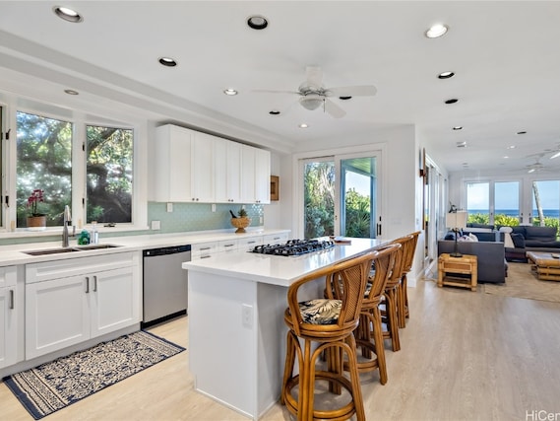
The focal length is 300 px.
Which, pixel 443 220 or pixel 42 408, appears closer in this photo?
pixel 42 408

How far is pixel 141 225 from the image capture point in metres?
3.87

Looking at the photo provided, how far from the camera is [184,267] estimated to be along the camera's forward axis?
2.03 metres

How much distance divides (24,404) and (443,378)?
285 cm

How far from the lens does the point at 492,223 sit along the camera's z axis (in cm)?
985

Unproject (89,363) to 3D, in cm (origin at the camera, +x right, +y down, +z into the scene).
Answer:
(-154, 123, 248)

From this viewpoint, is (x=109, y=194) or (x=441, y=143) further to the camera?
(x=441, y=143)

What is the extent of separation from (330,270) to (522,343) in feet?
8.20

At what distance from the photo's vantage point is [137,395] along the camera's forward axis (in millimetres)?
2046

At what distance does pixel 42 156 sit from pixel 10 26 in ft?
4.34

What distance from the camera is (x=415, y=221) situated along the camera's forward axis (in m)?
4.59

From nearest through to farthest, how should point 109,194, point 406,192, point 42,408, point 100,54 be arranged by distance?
point 42,408, point 100,54, point 109,194, point 406,192

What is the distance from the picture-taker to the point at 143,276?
3103 millimetres

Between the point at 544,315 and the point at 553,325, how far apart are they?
331 mm

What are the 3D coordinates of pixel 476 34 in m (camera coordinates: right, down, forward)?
(1.49, -1.33, 2.20)

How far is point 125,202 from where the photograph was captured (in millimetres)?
3836

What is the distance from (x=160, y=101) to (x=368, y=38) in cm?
235

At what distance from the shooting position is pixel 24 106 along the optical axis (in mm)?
3021

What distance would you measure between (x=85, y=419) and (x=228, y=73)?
290 centimetres

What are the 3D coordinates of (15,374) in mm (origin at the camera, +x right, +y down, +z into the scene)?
(-1990, 1231, 2331)

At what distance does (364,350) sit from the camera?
2482mm

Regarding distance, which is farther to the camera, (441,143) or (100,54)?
(441,143)

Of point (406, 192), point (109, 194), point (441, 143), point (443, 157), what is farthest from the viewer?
point (443, 157)
